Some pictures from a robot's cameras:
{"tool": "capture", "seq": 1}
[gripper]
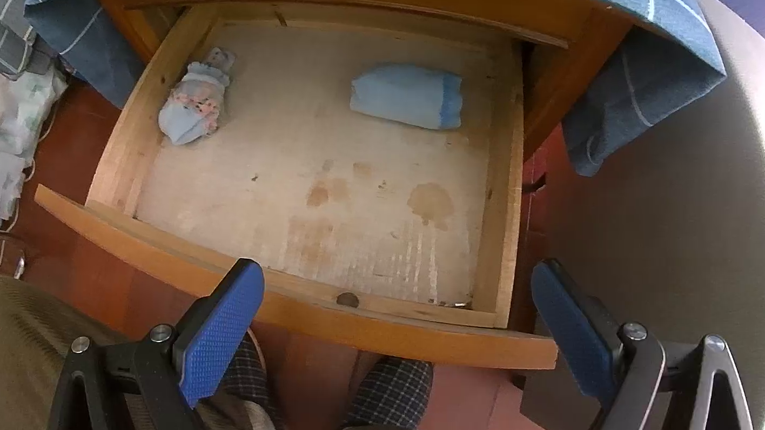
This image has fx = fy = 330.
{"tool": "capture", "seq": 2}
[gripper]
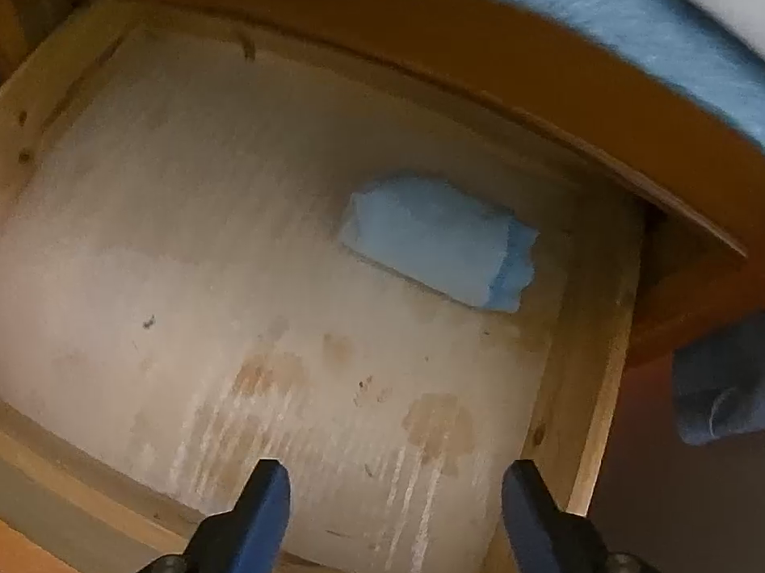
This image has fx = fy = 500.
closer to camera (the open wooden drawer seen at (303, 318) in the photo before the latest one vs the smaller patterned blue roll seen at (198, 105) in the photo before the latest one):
the open wooden drawer
